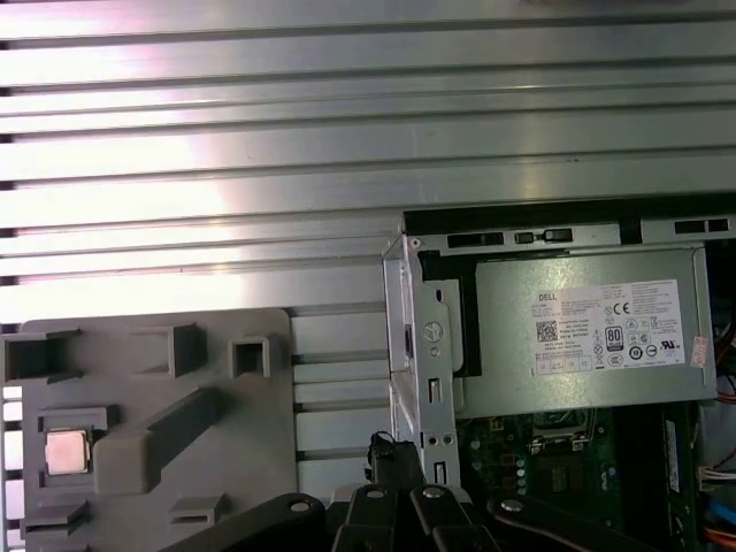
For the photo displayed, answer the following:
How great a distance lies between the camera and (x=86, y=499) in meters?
0.363

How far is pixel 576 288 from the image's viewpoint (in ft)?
0.740

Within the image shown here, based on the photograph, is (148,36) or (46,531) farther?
(148,36)

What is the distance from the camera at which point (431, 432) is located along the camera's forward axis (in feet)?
0.678

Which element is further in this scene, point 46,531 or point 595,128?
point 595,128

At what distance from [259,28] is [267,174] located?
0.127m

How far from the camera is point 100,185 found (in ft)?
1.244

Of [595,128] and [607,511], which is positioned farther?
[595,128]

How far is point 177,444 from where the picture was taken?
28.5 centimetres

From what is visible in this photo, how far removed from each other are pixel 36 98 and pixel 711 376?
52.2 centimetres

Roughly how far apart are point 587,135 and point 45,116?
464 mm

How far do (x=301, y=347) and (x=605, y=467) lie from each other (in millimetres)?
265

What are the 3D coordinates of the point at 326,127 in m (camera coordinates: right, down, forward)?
(-0.036, -0.131, 0.386)

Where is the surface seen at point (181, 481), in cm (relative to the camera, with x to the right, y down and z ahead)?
(-15.2, 16.2, 36.6)

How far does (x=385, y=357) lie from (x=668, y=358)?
0.680ft

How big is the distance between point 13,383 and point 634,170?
1.717ft

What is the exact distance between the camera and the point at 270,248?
38.1 cm

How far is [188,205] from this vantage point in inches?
14.97

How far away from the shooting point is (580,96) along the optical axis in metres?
0.393

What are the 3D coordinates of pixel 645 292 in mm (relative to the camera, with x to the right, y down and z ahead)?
(140, 6, 227)

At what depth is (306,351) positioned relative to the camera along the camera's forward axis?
378 mm
